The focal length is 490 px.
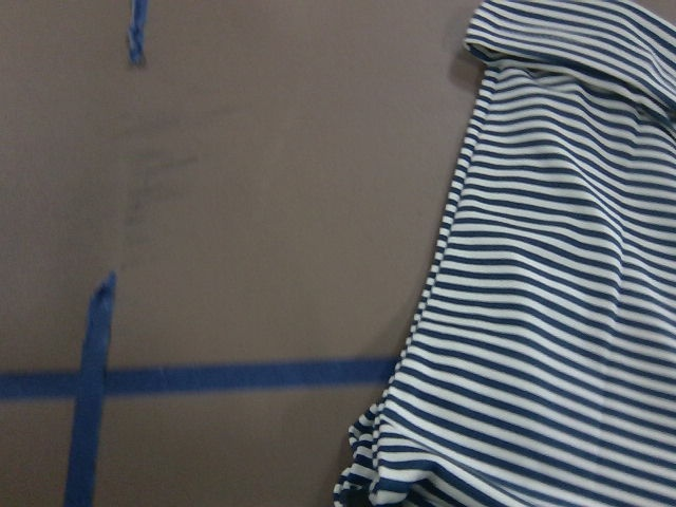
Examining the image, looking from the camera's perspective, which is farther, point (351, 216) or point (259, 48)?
point (259, 48)

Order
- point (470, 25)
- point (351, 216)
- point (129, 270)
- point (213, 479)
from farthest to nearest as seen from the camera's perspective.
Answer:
point (470, 25), point (351, 216), point (129, 270), point (213, 479)

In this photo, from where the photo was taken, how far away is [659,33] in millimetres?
297

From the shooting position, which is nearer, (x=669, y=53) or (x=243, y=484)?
(x=243, y=484)

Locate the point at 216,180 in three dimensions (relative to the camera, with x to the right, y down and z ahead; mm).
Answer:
(-57, -36, 229)

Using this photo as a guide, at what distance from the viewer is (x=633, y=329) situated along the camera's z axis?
230 millimetres

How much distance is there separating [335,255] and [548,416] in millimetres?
115

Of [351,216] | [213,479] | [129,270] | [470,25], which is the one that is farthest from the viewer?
[470,25]

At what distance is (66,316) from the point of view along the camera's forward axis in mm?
201

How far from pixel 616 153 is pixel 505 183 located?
7.5 centimetres

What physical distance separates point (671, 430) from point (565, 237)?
97 mm

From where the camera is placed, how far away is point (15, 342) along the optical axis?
19.1 centimetres

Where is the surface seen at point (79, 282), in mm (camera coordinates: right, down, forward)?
(-109, 11, 206)

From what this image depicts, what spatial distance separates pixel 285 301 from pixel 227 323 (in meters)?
0.026

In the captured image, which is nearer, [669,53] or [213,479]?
[213,479]

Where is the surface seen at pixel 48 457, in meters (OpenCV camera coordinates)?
(-0.109, 0.076, 0.183)

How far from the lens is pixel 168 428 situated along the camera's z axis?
0.629 feet

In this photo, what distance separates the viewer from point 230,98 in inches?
9.63

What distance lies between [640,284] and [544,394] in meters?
0.078

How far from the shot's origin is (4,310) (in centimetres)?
19.8

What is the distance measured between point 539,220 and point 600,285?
0.042 meters

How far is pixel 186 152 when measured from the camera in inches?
9.14

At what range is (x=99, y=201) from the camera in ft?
0.720
